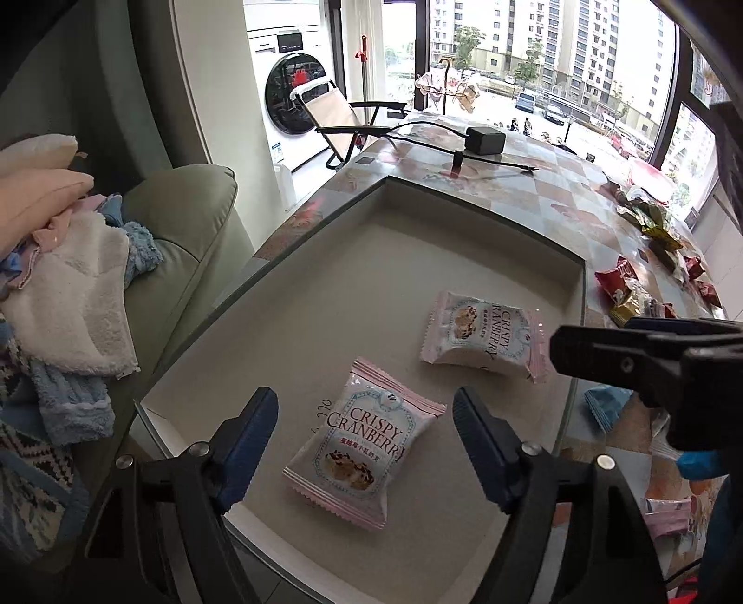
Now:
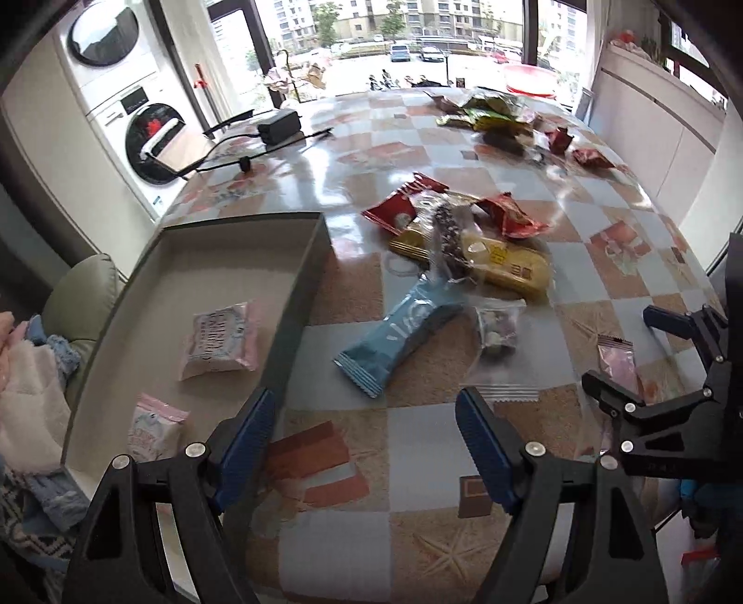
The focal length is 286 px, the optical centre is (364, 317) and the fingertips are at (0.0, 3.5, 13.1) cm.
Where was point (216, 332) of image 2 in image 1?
[501, 328]
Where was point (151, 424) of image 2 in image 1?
[389, 408]
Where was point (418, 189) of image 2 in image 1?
[628, 274]
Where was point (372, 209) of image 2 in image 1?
[599, 274]
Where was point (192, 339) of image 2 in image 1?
[462, 322]
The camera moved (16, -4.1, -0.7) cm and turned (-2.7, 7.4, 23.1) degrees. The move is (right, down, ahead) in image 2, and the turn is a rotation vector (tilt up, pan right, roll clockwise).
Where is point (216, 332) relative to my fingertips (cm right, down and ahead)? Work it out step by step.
Match in image 1: (501, 328)
Lens distortion: too large to triangulate
Depth ~ 18.0 cm
Right of the camera ~ -10.3 cm
Down from the camera ~ 1.0 cm
From the fingertips = (right, down, depth) - fingertips = (-10.3, 1.0, 18.0) - (0.0, 3.5, 13.1) = (-10.3, -2.5, 4.9) cm
If I closed now, would that point be between the fingertips? no
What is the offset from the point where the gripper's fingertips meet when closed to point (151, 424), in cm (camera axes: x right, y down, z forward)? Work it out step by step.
Match in image 1: (389, 408)
Lens distortion: too large to triangulate
Depth ~ 14.9 cm
Right of the camera ~ -15.0 cm
Down from the camera ~ 7.5 cm
From the fingertips = (right, down, depth) - fingertips = (-15.0, 7.5, 14.9) - (0.0, 3.5, 13.1) = (-15.0, 4.0, 1.8) cm
If I closed now, would that point be between the fingertips? no
